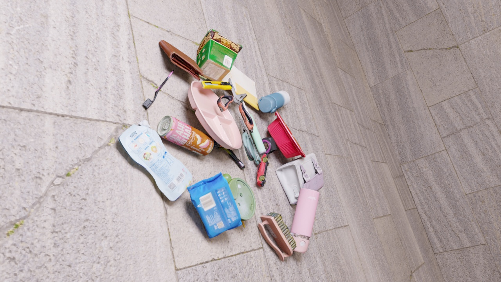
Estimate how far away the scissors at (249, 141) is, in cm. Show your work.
Edges: (241, 122), (259, 164)
Physical size across the line of sight: about 14.3 cm
Size in the image = sqrt((259 - 241)^2 + (164 - 122)^2) = 46 px
Focal length: about 360 px
Depth = focal length * physical size / size in the image = 360 * 14.3 / 46 = 111.9 cm
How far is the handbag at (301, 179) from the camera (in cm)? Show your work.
Edges: (282, 188), (322, 169)
Physical size across the line of sight: about 15.8 cm
Size in the image = sqrt((322 - 282)^2 + (188 - 169)^2) = 44 px
Depth = focal length * physical size / size in the image = 360 * 15.8 / 44 = 129.3 cm
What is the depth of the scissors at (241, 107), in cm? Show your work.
Edges: (224, 81), (252, 131)
Physical size across the line of sight: about 18.1 cm
Size in the image = sqrt((252 - 224)^2 + (131 - 81)^2) = 57 px
Depth = focal length * physical size / size in the image = 360 * 18.1 / 57 = 114.3 cm
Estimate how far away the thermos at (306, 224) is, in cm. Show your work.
Edges: (310, 189), (296, 252)
Physical size across the line of sight: about 20.5 cm
Size in the image = sqrt((310 - 296)^2 + (252 - 189)^2) = 65 px
Depth = focal length * physical size / size in the image = 360 * 20.5 / 65 = 113.5 cm
